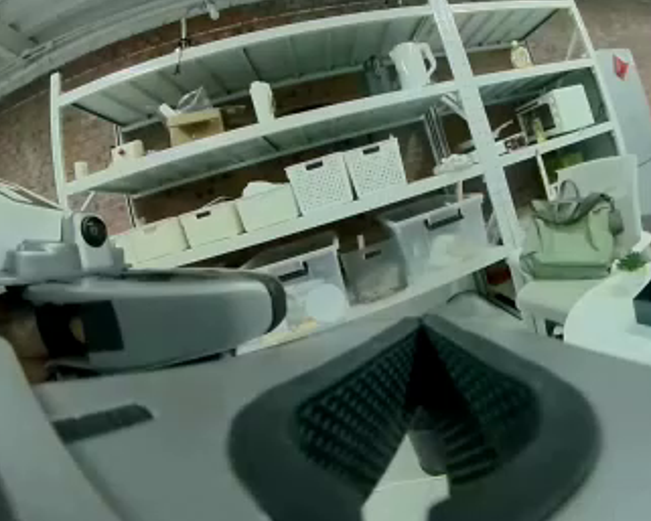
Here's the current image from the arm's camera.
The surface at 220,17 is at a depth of 1.69 m.
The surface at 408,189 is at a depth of 1.25 m.
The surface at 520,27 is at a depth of 1.36 m.
